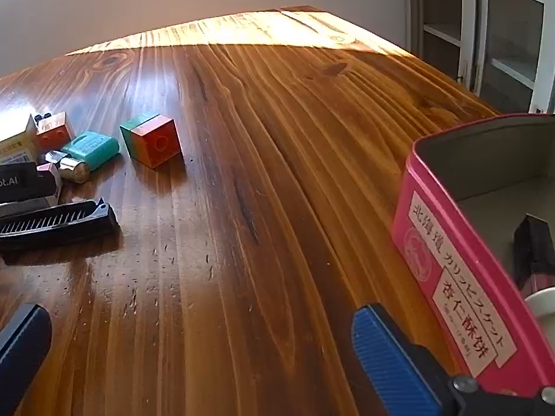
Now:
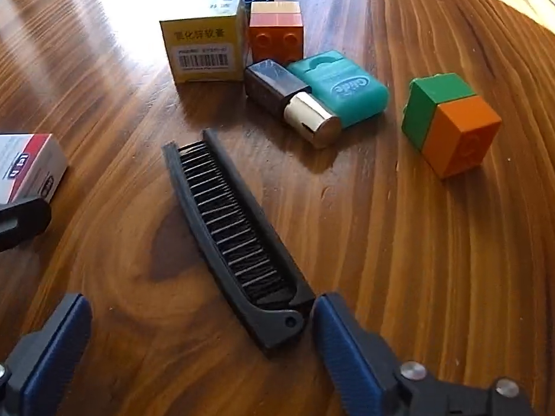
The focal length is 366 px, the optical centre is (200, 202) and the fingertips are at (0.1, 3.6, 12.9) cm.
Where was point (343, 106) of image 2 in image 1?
[88, 156]
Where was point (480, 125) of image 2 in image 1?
[154, 128]
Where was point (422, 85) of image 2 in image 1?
[124, 125]
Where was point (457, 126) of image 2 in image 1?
[140, 136]
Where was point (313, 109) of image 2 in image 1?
[68, 164]
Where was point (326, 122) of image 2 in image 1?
[75, 167]
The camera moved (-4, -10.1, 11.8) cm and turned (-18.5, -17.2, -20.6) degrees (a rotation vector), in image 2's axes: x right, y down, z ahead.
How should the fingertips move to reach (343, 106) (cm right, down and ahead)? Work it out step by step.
Same point in image 1: (88, 156)
Lens distortion: too large to triangulate
Depth by eye ≈ 16.0 cm
Right of the camera ≈ 6.8 cm
Down from the camera ≈ -4.6 cm
Offset = (right, down, depth) - fingertips = (6.8, -4.6, 16.0) - (0.1, 3.6, 12.9) = (6.7, -8.2, 3.1) cm
Would closing now pinch that exact spot? no
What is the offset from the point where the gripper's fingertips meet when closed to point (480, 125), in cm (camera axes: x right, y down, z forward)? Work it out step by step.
Same point in image 1: (154, 128)
Lens distortion: too large to triangulate
Depth by eye ≈ 11.9 cm
Right of the camera ≈ 11.9 cm
Down from the camera ≈ -3.3 cm
Offset = (right, down, depth) - fingertips = (11.9, -3.3, 11.9) - (0.1, 3.6, 12.9) = (11.8, -6.9, -1.0) cm
Would closing now pinch that exact spot? no
